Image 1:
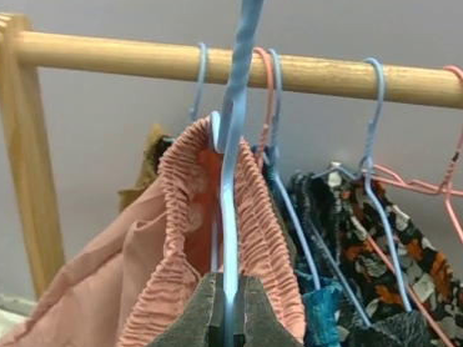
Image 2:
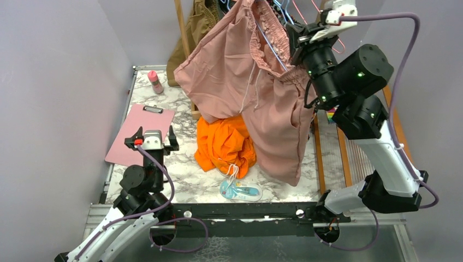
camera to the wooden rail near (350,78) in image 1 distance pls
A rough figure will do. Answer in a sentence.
The wooden rail near (350,78) in image 1 sits 0.43 m from the camera.
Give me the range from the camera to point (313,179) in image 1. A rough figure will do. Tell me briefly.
Point (313,179) in image 1 sits 0.57 m from the camera.
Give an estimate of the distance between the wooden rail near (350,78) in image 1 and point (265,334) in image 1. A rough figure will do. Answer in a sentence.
A string stretched from the wooden rail near (350,78) in image 1 to point (265,334) in image 1 would measure 0.36 m.
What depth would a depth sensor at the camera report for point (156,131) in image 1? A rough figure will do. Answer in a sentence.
The estimated depth of point (156,131) in image 1 from the camera is 0.63 m.
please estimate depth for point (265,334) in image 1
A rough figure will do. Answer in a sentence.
The distance from the camera to point (265,334) in image 1 comes out to 0.10 m.
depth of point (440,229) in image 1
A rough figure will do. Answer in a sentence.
The camera is separated from point (440,229) in image 1 by 0.61 m.
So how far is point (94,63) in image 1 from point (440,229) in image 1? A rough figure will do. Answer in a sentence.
A string stretched from point (94,63) in image 1 to point (440,229) in image 1 would measure 0.41 m.
